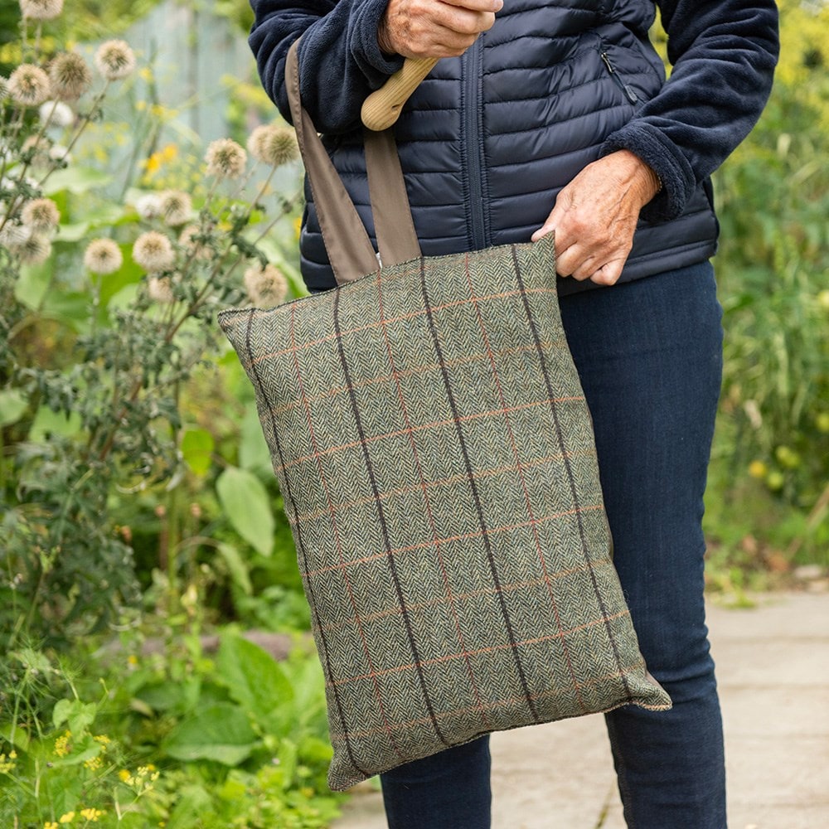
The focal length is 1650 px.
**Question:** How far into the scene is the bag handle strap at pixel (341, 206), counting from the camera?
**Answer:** 1.66 meters

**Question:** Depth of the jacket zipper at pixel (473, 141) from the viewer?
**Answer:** 1.62 meters

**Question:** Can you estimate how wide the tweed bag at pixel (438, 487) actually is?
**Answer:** 0.30 meters

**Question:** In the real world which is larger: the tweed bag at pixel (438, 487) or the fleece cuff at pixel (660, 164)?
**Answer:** the tweed bag

